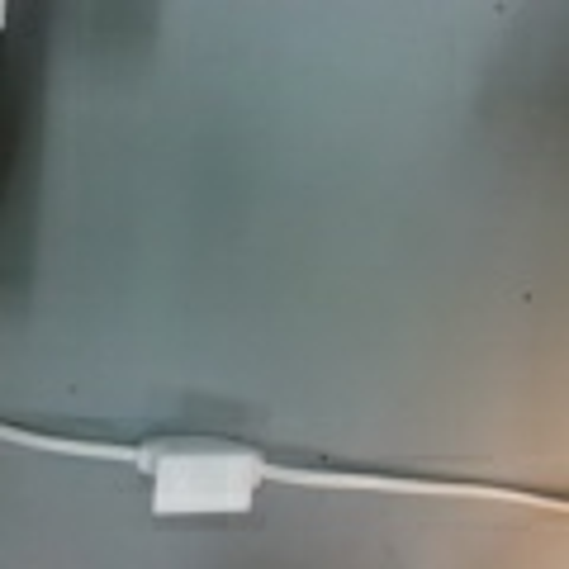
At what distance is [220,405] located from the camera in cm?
34.1

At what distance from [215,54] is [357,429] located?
0.594ft

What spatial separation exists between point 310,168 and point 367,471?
0.152 m

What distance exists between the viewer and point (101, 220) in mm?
310

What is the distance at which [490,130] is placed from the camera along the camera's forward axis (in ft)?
0.997

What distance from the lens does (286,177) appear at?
30.7 centimetres

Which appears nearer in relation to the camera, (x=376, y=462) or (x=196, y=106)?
(x=196, y=106)

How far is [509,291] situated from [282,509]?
0.155 m

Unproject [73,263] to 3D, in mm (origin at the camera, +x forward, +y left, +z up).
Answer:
(316, 102, 19)

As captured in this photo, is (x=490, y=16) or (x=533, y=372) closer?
(x=490, y=16)

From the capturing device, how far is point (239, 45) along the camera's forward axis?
0.289m

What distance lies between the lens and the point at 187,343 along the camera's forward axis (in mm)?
330

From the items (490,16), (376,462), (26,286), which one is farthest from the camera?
(376,462)

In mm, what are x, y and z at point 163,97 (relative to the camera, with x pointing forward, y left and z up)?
(294, 59, 86)

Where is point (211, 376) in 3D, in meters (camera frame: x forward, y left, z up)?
(0.336, 0.045, -0.033)

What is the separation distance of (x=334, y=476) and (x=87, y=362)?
0.421 ft

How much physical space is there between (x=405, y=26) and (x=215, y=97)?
0.267 ft

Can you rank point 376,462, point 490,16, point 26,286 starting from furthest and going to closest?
1. point 376,462
2. point 26,286
3. point 490,16

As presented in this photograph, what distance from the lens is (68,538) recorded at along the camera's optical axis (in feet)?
1.193

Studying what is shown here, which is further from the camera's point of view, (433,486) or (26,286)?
(433,486)

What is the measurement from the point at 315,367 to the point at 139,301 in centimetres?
8.6

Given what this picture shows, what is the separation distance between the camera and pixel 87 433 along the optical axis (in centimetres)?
34.3

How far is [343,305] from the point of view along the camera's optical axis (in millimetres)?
327
